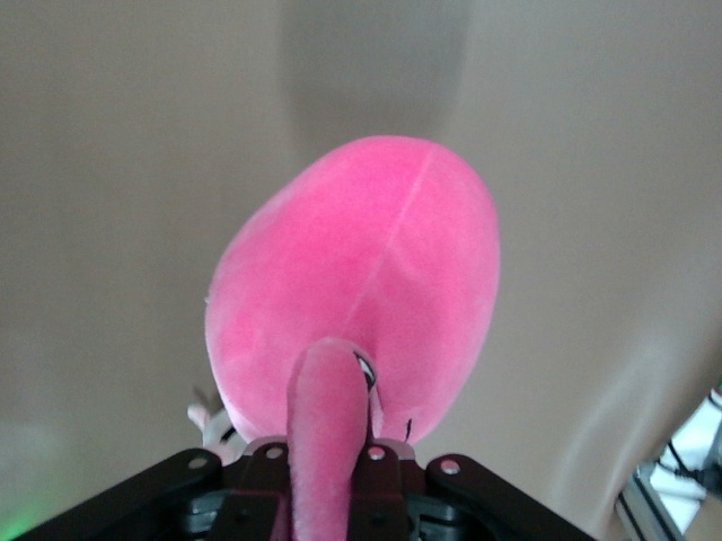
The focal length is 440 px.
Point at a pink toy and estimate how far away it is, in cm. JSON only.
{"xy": [367, 262], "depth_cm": 20.2}
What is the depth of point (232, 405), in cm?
19.2
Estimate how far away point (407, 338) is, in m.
0.199
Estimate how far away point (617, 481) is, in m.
0.566
